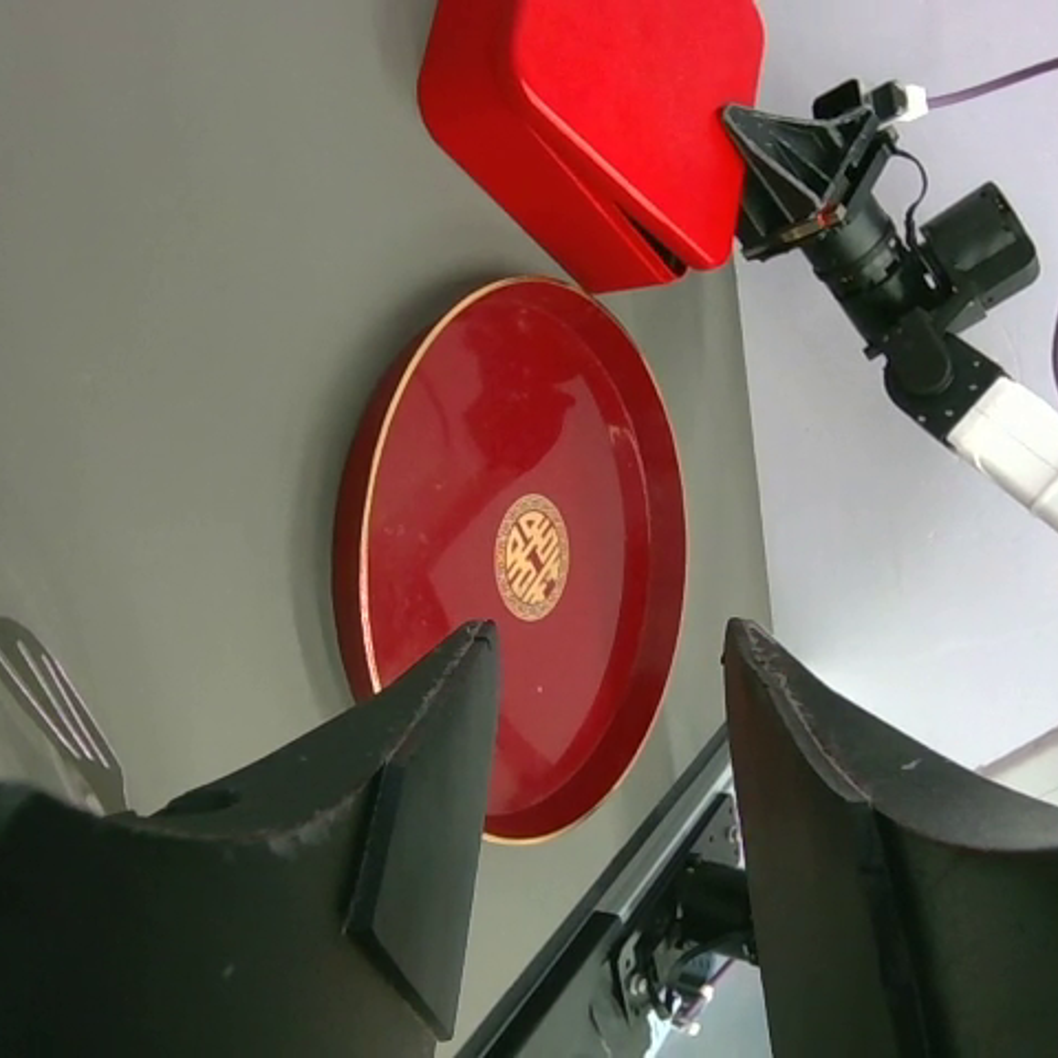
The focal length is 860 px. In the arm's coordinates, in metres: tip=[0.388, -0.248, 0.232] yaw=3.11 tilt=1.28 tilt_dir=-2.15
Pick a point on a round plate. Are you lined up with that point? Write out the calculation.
Round plate: pixel (512, 479)
Where the gripper would land, going straight down: (15, 627)
Error right in the picture ≈ 0.243 m
Error up in the picture ≈ 0.075 m
Picture right, in the arm's axes = (cos(yaw), sin(yaw)) = (cos(3.11), sin(3.11)) = (-1.000, 0.032)
Picture up, in the arm's axes = (-sin(yaw), cos(yaw)) = (-0.032, -1.000)
Move = error right * picture right + error up * picture up = 0.243 * (-1.000, 0.032) + 0.075 * (-0.032, -1.000) = (-0.245, -0.067) m
Goal = tip + move = (0.388, -0.248) + (-0.245, -0.067) = (0.143, -0.315) m
Length of the move = sqrt((-0.245)^2 + (-0.067)^2) = 0.254 m
Lined up (within 0.02 m)? 0.254 >= 0.02, so no
